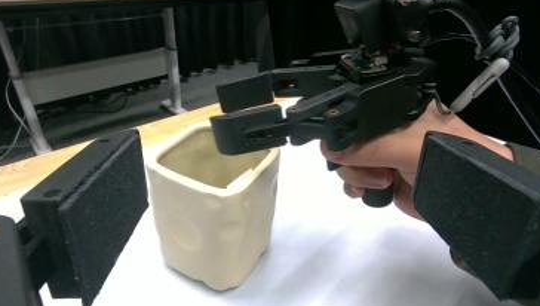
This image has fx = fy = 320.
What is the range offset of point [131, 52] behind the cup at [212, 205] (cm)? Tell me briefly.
Roughly 186.5 cm.
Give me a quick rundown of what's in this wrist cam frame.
A cream-colored, squarish pot with an open top stands on a white surface, with dark gripper fingers at the left and right edges of the view. Behind it, a person's hand holds a black gripper device whose jaws are near the pot's rim. The background is dark, with a wooden edge and some table legs visible.
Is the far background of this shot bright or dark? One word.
Dark
